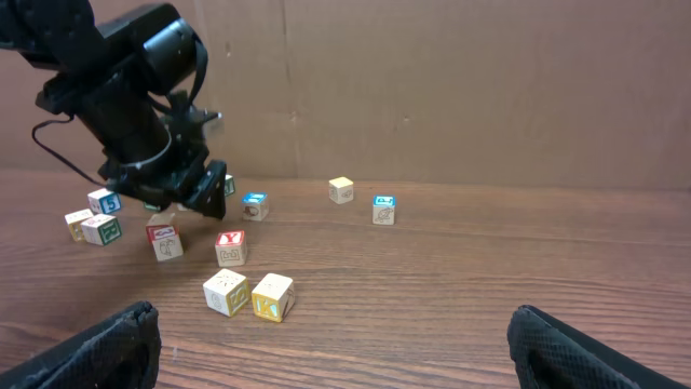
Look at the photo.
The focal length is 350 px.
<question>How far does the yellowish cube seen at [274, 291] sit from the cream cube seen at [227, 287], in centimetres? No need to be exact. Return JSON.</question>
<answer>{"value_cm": 5}</answer>
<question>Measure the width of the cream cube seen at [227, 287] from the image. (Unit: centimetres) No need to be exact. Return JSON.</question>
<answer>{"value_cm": 4}</answer>
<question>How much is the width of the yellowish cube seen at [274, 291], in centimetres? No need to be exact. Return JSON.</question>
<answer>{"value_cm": 4}</answer>
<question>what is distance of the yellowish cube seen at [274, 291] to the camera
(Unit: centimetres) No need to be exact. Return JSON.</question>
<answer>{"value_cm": 33}</answer>
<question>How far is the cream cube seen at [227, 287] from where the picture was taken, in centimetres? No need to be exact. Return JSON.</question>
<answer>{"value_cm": 34}</answer>
